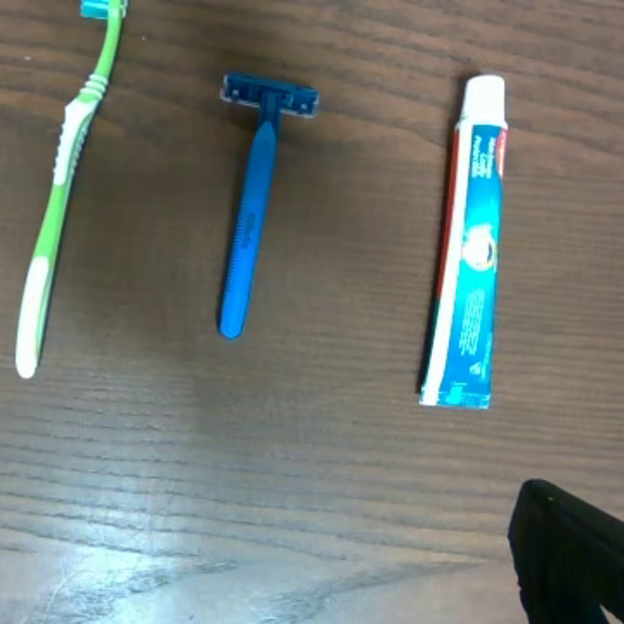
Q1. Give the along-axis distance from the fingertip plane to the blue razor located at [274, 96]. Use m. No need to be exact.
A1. Approximately 0.19m

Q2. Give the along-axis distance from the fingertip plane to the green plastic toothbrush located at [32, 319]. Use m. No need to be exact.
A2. Approximately 0.13m

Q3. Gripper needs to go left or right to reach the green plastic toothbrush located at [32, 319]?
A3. Left

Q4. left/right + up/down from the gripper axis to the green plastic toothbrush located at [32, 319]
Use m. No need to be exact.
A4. Left 0.08m, down 0.03m

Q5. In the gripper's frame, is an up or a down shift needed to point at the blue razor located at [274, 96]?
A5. Up

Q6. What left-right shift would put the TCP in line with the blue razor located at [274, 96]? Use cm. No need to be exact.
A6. Right 2cm

